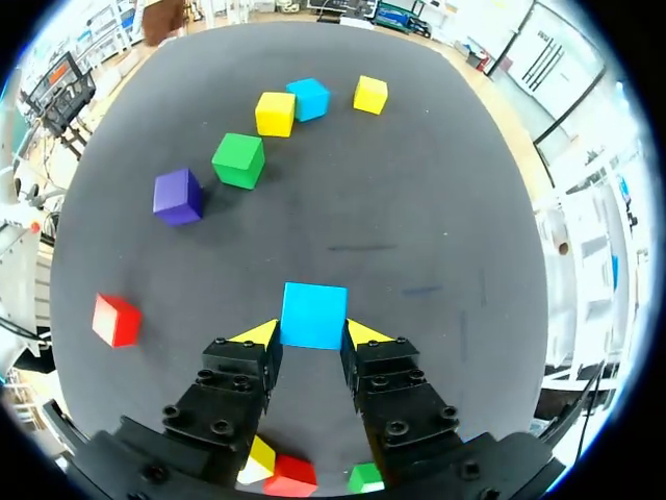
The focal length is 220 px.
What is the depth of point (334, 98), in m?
0.21
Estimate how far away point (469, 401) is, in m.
0.13
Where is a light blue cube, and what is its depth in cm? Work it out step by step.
Location: (313, 314)
Edges: (281, 313), (347, 319)
Size in pixels = √((347 - 281)² + (319 - 313)²) = 66 px
True size ≈ 3.2 cm
Distance from the camera = focal length × true size / size in pixels = 220 × 3.2 / 66 = 10.7 cm
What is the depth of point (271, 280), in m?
0.15
